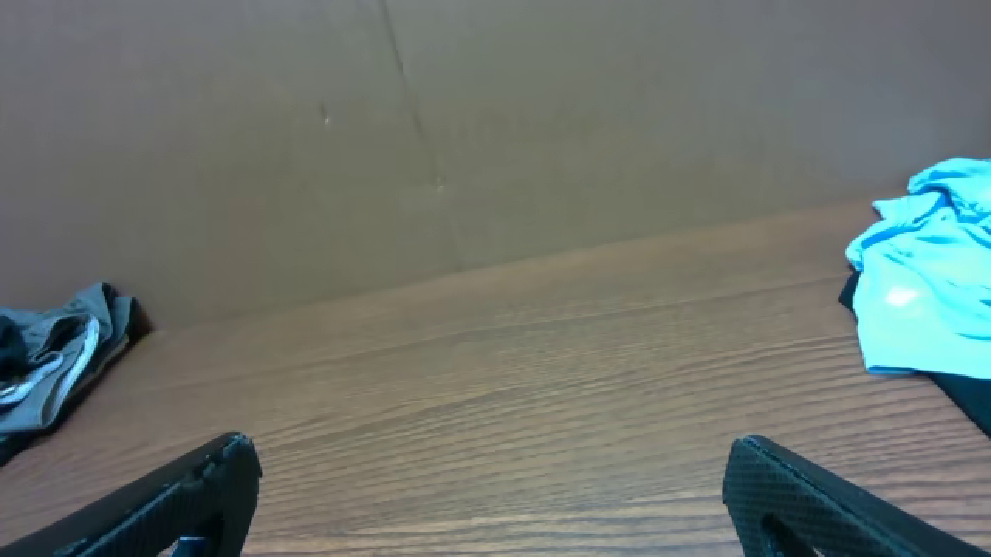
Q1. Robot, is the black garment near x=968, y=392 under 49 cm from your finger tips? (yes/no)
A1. yes

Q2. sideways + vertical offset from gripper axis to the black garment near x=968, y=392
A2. 28.8 cm to the right; 11.8 cm down

